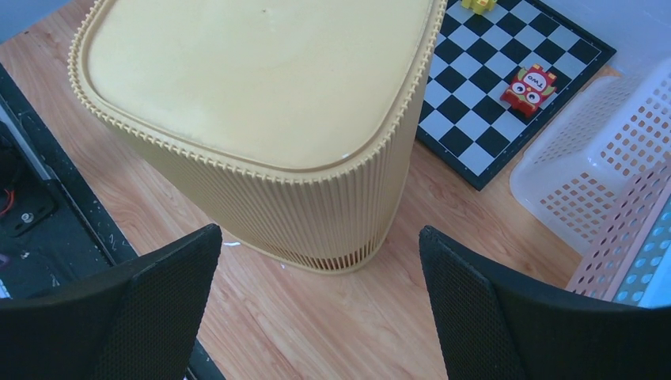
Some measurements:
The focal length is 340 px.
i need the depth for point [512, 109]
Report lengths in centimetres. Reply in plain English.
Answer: The distance between the lens and point [512, 109] is 48.0 centimetres.
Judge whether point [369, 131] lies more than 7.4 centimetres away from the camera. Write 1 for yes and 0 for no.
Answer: 1
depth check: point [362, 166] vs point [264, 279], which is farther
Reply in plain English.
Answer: For point [362, 166] versus point [264, 279], the deeper object is point [264, 279].
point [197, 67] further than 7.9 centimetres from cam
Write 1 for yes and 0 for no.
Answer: 1
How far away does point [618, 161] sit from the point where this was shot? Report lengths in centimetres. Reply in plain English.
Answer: The camera sees point [618, 161] at a depth of 36.6 centimetres.
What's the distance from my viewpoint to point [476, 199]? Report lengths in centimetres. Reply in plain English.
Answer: The z-distance from the camera to point [476, 199] is 46.3 centimetres.
